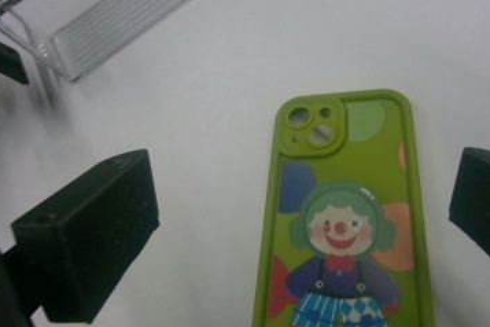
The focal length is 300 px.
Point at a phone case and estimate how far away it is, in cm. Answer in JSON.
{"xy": [343, 278], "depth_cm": 13.2}
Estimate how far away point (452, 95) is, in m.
0.167
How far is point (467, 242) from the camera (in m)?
0.135
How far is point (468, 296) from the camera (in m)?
0.126
